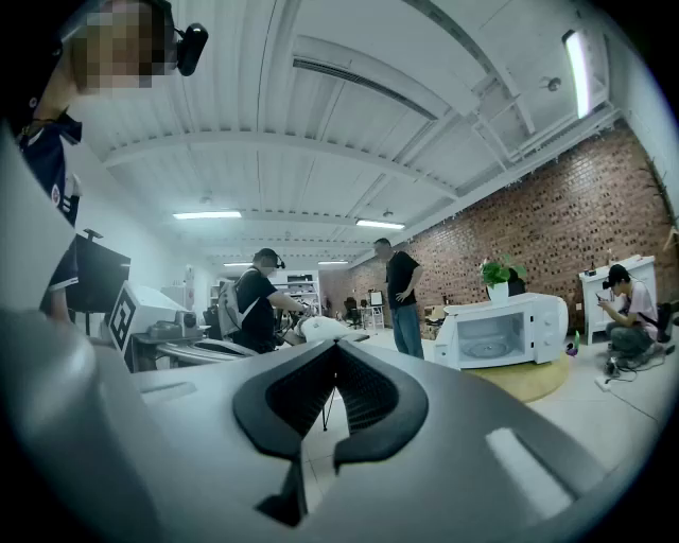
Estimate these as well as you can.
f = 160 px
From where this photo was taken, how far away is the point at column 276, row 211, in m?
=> 3.15
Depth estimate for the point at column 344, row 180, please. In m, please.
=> 2.48
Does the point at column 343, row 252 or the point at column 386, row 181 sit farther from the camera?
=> point at column 343, row 252
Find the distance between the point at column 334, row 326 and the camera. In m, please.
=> 1.37
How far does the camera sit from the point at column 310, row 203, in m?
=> 3.02
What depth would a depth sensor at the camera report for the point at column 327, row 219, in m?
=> 3.56
